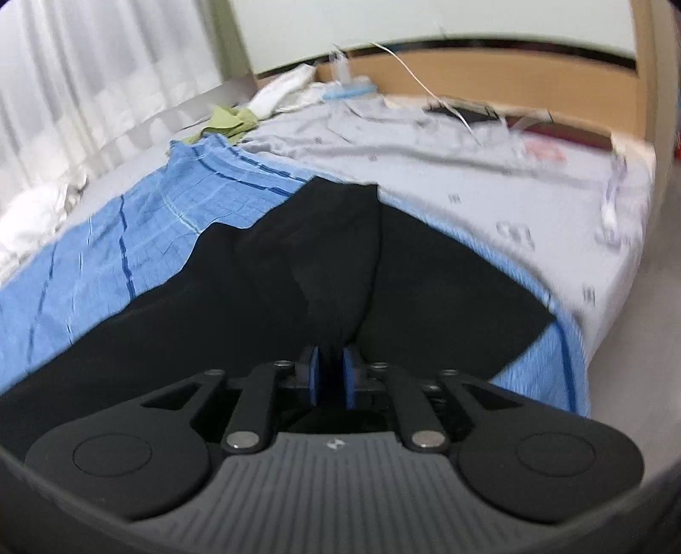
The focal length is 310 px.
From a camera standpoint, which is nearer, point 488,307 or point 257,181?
point 488,307

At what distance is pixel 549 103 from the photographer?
15.06 inches

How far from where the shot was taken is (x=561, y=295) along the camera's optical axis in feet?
0.52

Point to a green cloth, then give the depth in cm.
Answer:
(230, 118), 72.1 cm

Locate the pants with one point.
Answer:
(263, 282)

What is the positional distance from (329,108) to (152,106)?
1.19 metres

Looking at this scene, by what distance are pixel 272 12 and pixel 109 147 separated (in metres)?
1.05

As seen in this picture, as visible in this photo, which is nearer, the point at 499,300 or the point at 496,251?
the point at 499,300

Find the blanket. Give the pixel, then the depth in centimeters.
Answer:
[97,273], 35.7 centimeters

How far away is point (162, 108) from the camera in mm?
1279

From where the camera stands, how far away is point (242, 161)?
1.608ft

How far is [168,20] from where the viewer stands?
103.6 cm

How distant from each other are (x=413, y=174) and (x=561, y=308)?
0.21 metres

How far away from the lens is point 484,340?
0.14 meters

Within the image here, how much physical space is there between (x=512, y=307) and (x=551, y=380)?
0.05 meters

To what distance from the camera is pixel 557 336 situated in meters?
0.14

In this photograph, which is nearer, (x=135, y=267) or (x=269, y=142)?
(x=135, y=267)

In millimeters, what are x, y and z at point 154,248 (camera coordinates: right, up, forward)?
(-224, 26, 342)

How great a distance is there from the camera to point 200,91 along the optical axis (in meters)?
1.34

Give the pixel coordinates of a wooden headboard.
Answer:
(488, 80)

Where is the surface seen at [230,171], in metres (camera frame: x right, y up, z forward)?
(-0.176, 0.160, 0.480)
